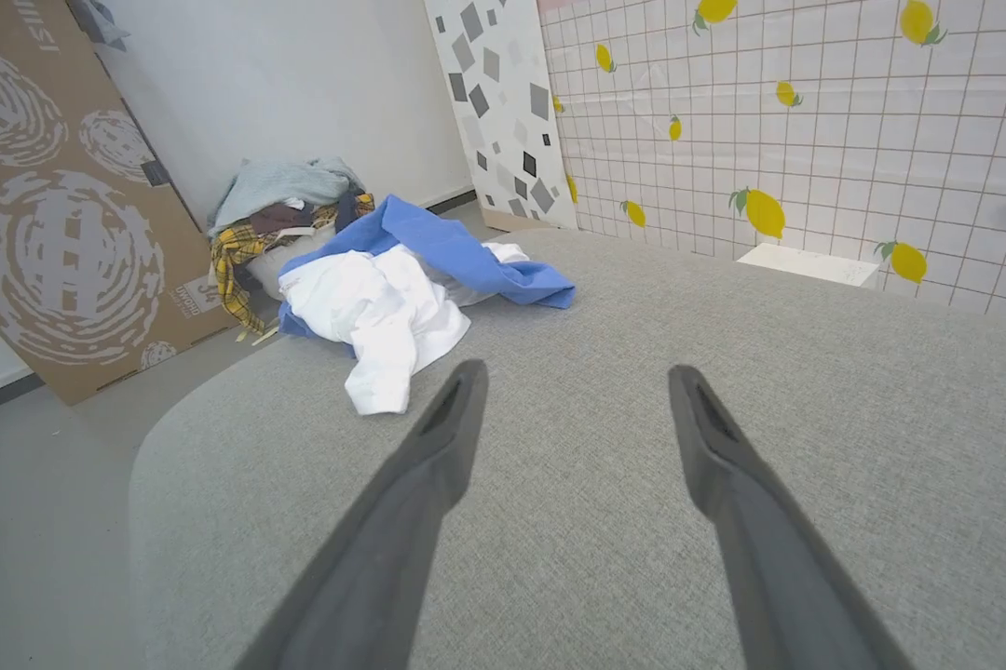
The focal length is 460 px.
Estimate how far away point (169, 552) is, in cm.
27.3
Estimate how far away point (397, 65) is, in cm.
177.9
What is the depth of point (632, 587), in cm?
18.7
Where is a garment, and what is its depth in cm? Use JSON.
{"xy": [268, 182], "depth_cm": 130.9}
